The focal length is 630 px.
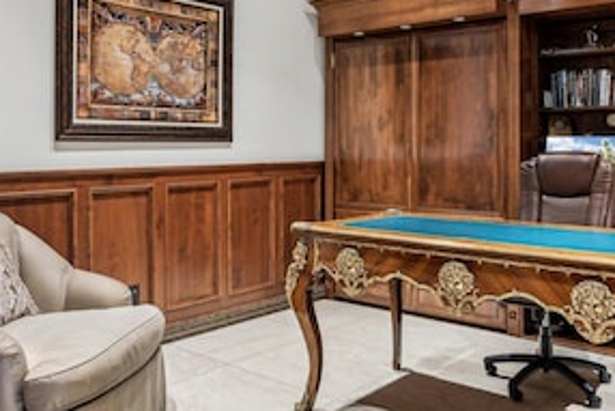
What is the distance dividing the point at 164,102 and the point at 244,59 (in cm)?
80

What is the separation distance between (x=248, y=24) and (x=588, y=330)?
3.35 meters

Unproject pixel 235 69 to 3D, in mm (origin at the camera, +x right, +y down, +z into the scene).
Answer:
(-523, -1006, 4543)

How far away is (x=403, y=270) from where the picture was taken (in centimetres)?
261

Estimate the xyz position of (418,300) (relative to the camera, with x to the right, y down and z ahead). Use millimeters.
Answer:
(826, 678, 4715)

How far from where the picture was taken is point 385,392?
329 centimetres

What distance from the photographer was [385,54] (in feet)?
16.1

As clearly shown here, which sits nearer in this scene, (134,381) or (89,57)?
(134,381)

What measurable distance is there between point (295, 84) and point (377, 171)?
962 millimetres

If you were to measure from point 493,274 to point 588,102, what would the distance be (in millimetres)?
2348

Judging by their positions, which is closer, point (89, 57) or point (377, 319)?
point (89, 57)

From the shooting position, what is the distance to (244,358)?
380 cm

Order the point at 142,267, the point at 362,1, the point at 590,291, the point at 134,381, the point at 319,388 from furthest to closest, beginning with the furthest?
the point at 362,1
the point at 142,267
the point at 319,388
the point at 134,381
the point at 590,291

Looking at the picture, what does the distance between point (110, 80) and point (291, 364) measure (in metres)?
1.99

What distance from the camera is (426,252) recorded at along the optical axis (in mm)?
2513

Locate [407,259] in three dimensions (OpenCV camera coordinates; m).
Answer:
(0.41, 0.21, 2.59)

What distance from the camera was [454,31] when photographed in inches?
177

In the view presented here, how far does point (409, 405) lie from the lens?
3.13 meters

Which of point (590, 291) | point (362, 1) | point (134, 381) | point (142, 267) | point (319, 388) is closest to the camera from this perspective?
point (590, 291)

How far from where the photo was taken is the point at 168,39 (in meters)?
4.06

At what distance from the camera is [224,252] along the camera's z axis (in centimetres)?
451

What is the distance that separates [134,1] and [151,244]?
1.53 meters
